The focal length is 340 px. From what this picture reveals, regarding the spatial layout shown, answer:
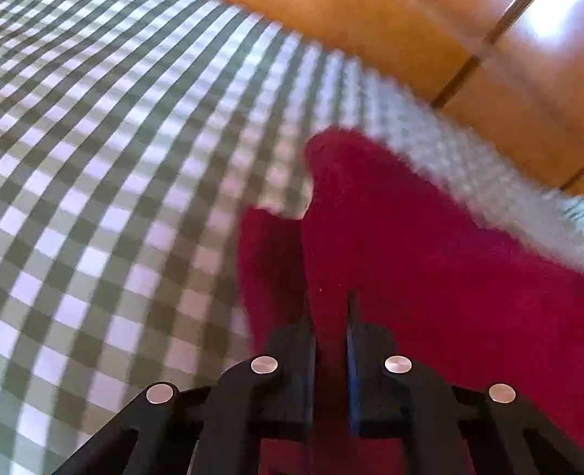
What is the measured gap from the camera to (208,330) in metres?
0.151

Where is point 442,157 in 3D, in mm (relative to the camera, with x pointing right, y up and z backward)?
(177, 94, -363)

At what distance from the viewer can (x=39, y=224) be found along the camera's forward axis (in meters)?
0.137

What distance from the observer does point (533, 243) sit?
0.373 metres

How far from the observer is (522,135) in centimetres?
50.0

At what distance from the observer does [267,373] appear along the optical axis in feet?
0.246

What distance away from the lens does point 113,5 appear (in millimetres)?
264

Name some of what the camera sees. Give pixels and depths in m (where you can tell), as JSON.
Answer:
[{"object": "crimson fleecy garment", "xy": [439, 267]}, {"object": "green-and-white checked cover", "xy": [56, 158], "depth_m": 0.160}]

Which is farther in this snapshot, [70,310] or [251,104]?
[251,104]

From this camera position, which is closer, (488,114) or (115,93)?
(115,93)

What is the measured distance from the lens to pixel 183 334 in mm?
144

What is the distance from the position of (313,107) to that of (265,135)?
0.080 meters

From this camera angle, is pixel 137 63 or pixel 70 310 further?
pixel 137 63

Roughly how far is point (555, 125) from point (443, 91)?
251mm

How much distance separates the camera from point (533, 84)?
0.423 m

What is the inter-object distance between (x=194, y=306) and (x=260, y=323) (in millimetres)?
33

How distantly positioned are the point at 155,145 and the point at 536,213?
53.3cm

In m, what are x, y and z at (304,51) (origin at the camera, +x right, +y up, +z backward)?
(0.010, 0.217, -0.355)
